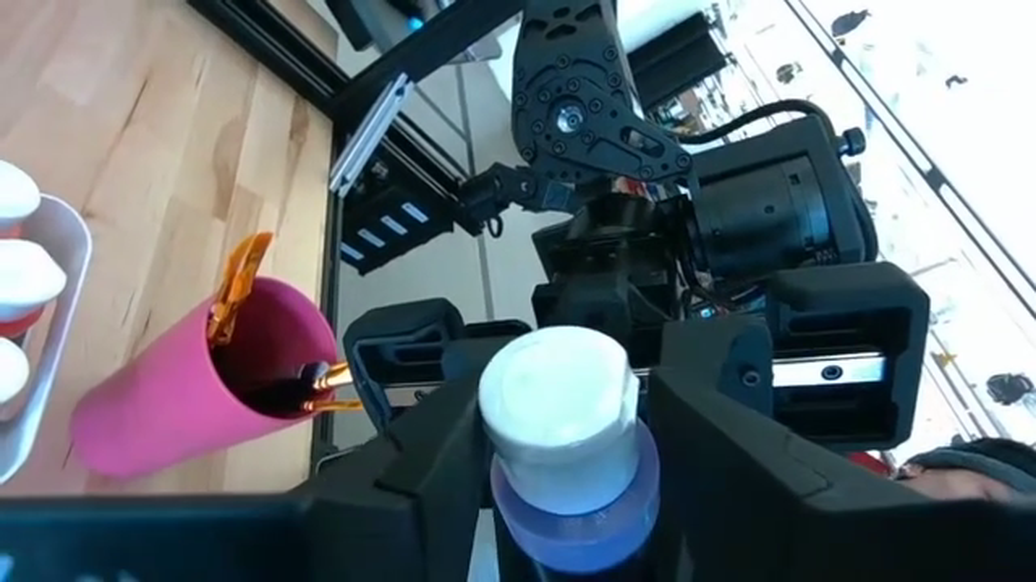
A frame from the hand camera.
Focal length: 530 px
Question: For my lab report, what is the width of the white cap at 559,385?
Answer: 3 centimetres

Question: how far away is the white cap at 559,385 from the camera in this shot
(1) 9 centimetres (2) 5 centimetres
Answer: 1

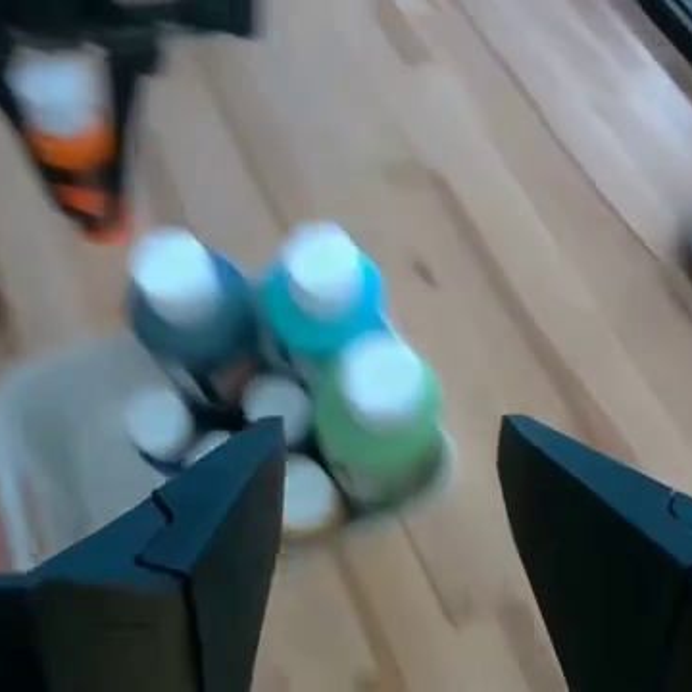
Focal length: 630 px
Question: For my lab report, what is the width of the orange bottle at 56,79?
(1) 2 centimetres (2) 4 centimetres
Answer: 2

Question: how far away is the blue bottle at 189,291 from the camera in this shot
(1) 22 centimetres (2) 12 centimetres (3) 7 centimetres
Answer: 1

